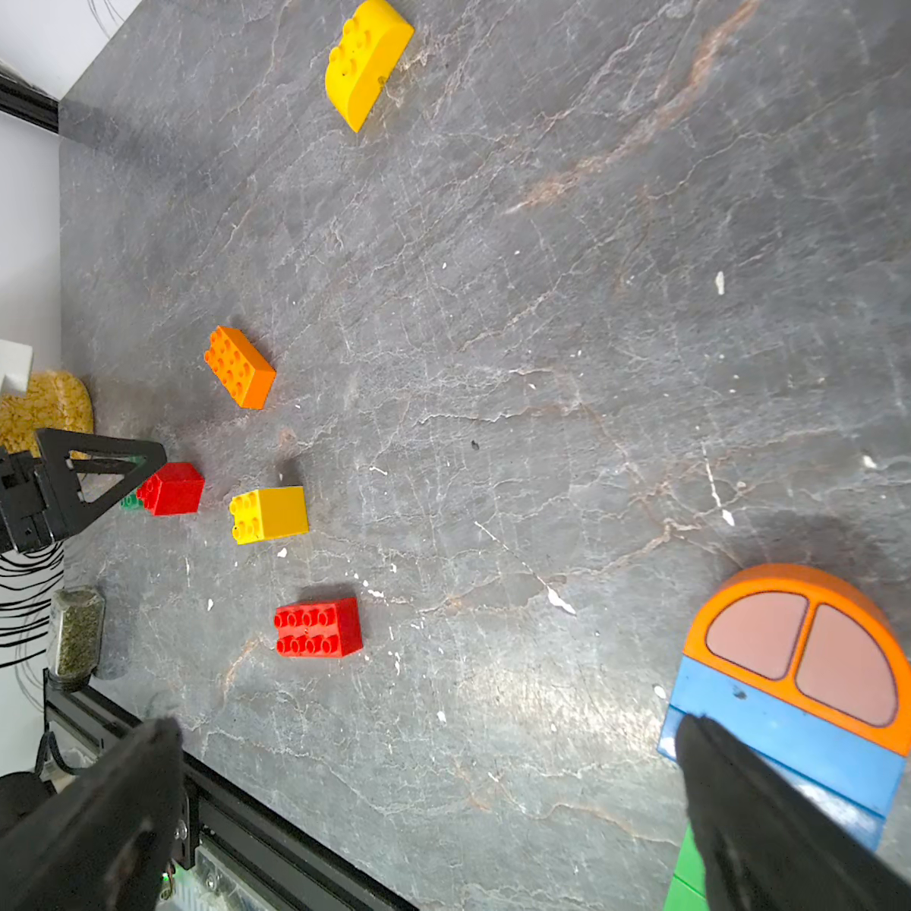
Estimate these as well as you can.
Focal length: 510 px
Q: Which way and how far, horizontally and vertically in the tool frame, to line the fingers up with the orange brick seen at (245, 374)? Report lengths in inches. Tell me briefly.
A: Shift 5.5 inches left and 1.2 inches down.
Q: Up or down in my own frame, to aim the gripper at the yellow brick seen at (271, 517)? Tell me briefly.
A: It's down.
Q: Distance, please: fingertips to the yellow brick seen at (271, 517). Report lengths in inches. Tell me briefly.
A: approx 10.8 inches
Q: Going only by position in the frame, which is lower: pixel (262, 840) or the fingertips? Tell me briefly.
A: Pixel (262, 840) is lower in the frame.
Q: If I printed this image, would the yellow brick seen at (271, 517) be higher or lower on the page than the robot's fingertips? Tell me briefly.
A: The yellow brick seen at (271, 517) is higher in the image.
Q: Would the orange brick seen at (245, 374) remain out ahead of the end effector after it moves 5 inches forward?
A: yes
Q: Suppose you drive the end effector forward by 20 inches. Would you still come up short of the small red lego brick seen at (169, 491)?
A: no
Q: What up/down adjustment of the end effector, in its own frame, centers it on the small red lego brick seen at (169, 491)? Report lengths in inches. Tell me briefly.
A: It's 5.2 inches down.
